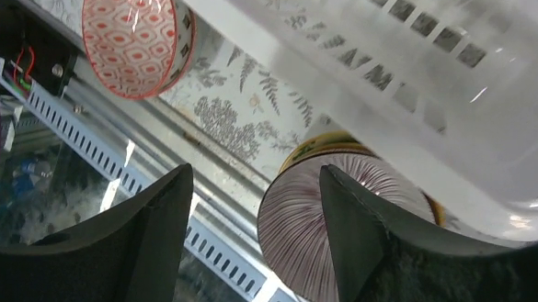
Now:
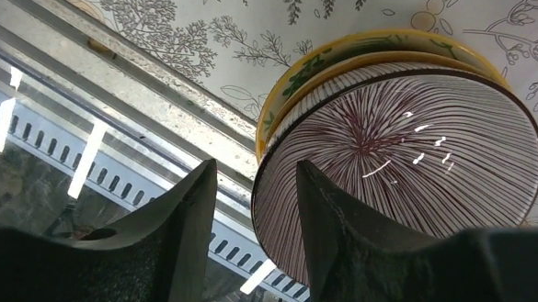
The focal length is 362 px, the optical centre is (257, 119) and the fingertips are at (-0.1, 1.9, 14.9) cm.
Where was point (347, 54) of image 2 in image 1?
[332, 141]
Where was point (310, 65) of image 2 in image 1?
[309, 145]
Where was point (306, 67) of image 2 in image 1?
[307, 146]
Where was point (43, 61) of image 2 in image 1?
[156, 144]
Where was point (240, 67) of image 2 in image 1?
[274, 153]
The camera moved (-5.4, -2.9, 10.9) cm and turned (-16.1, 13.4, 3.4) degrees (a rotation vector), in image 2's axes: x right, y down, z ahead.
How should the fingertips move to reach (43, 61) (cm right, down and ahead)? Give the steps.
Same point in image 1: (156, 144)
Lens distortion: small, but the point shifts too little to triangulate reliably
Depth by eye ≈ 24.7 cm
Right of the camera ≈ -14.8 cm
Down from the camera ≈ -4.0 cm
From the fingertips = (right, down, depth) − fingertips = (-14.8, -4.0, 24.7) − (-0.1, 1.9, 14.9) = (-14.7, -5.9, 9.8) cm
Is that point where the fingertips would close? no
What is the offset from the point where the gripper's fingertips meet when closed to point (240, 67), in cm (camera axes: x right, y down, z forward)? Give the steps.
Same point in image 1: (274, 153)
Lens distortion: small
With the camera's turn undone = (274, 153) rotated by (16.1, -13.4, -3.4) degrees = (187, 51)
Shift in x = 187 − 240 = -53 px
Pixels from centre = 187 − 257 = -70 px
Depth = (focal length × move right − pixels from centre × move ahead) ÷ shift = (362 × (-5.4) − (-70) × 10.9) ÷ (-53) = (-1954.8 − (-763)) ÷ (-53) = -1191.8 ÷ (-53) = 22.5 cm
Right of the camera = (x − centre x) × depth ÷ focal length = (240 − 257) × 22.5 ÷ 362 = -1.1 cm
Down from the camera = (y − centre y) × depth ÷ focal length = (67 − 119) × 22.5 ÷ 362 = -3.2 cm
From the fingertips = (right, down, depth) − fingertips = (-1.1, -3.2, 22.5) − (-0.1, 1.9, 14.9) = (-1.0, -5.1, 7.6) cm
Is that point where the fingertips would close? no
